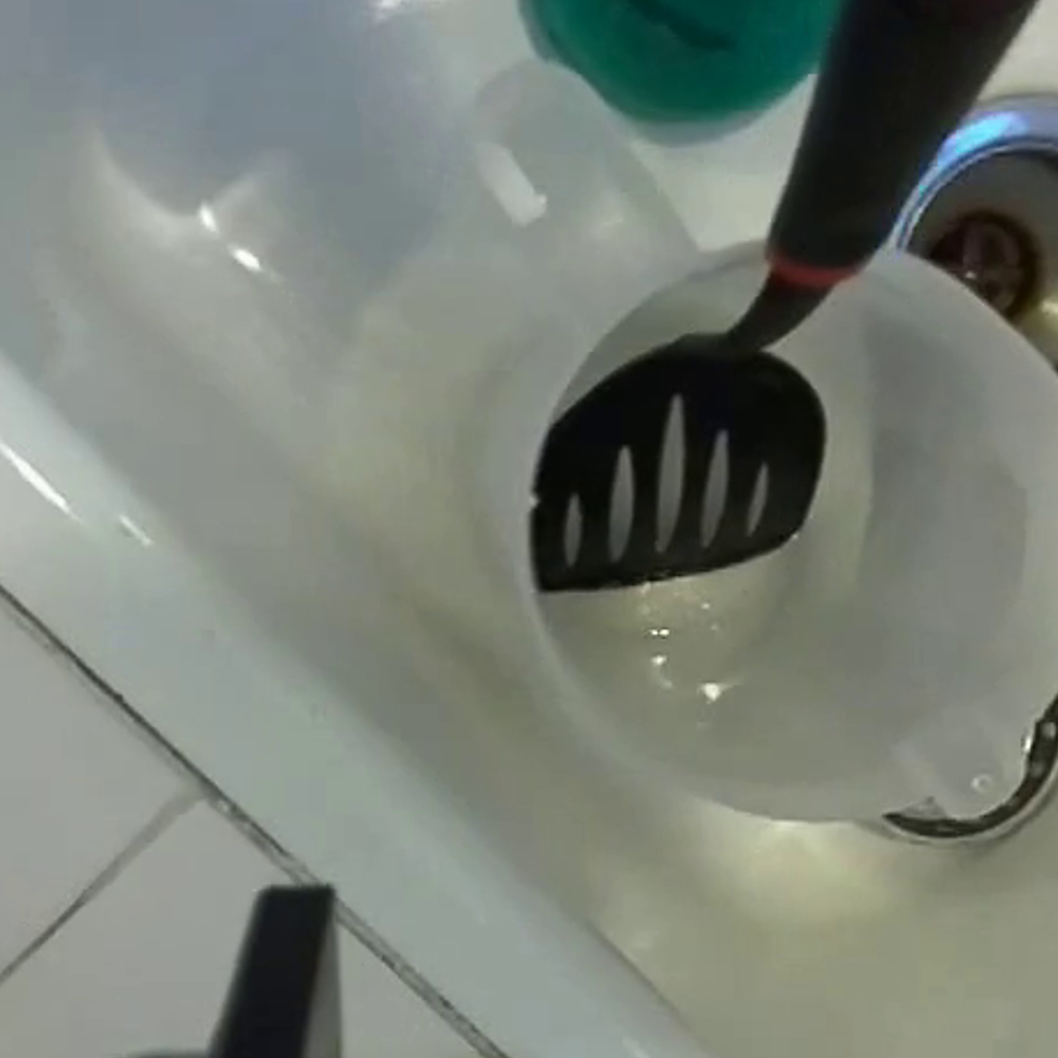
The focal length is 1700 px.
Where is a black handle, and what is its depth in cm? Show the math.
Location: (892, 47)
Edge pixels: (835, 31), (971, 105)
Apparent span = √((971 − 835)² + (105 − 31)²) = 155 px
True span ≈ 2.5 cm
Distance = focal length × true span / apparent span = 1700 × 2.5 / 155 = 27.4 cm
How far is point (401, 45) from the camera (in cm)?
52.0
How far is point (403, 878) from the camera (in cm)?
39.6
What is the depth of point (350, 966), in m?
0.400
